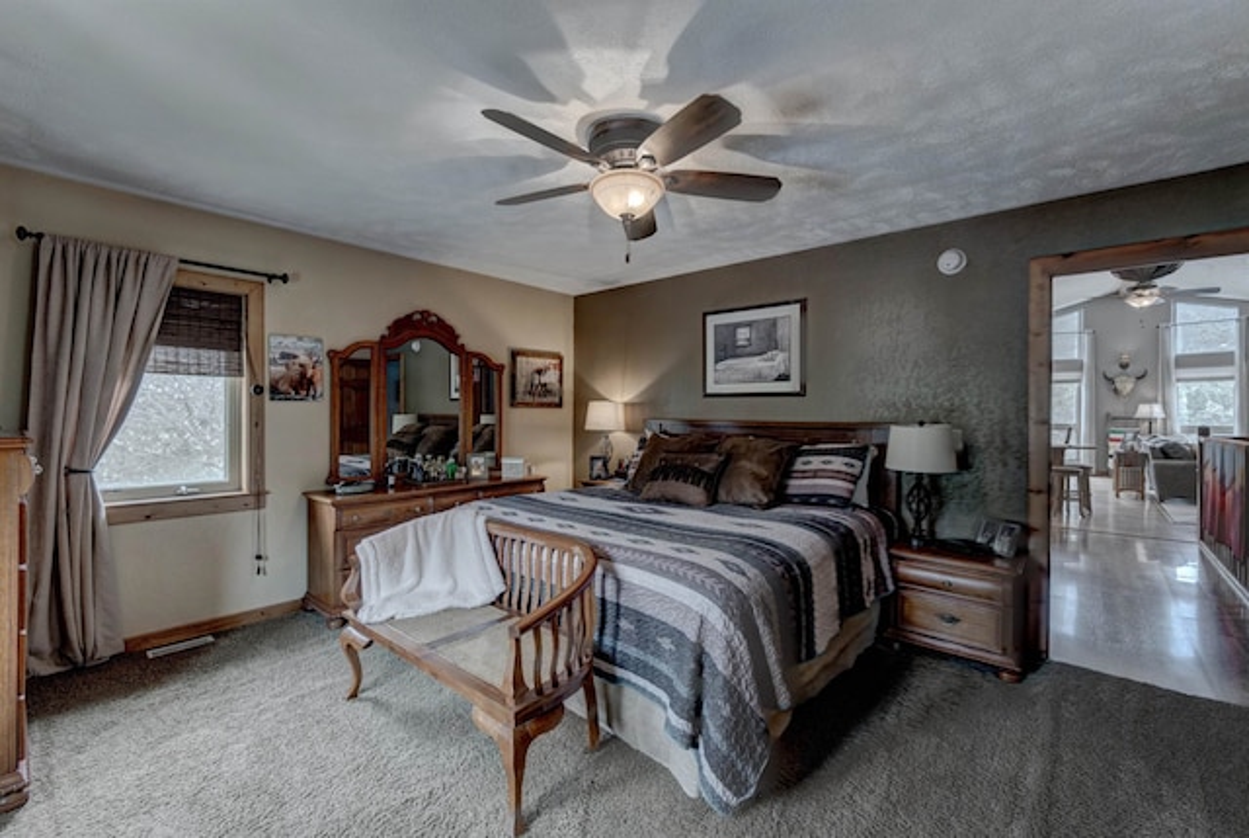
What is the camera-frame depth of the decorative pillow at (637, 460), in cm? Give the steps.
Opposite edges: (650, 432), (626, 485)
Physical span across the line of sight: about 42.0 cm
Span in pixels = sqrt((650 - 626)^2 + (485 - 432)^2) = 58 px
Focal length: about 550 px
Depth = focal length * physical span / span in pixels = 550 * 42.0 / 58 = 398.3 cm
